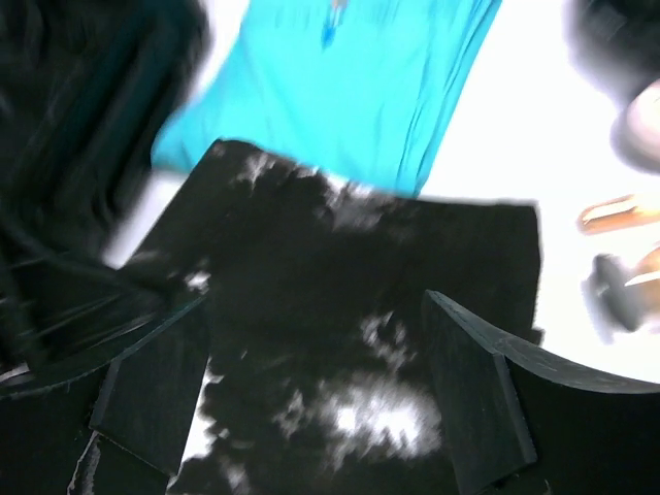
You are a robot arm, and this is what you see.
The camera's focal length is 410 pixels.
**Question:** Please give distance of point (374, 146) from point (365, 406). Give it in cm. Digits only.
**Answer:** 19.5

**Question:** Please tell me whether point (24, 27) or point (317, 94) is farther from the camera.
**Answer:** point (24, 27)

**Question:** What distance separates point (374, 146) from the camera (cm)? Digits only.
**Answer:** 32.4

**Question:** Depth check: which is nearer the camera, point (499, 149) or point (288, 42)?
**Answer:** point (499, 149)

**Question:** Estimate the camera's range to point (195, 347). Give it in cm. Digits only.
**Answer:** 13.0

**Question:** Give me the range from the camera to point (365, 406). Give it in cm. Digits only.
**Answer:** 23.8

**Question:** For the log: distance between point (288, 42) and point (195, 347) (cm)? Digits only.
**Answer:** 36.7

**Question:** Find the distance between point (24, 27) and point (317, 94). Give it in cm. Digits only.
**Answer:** 39.2

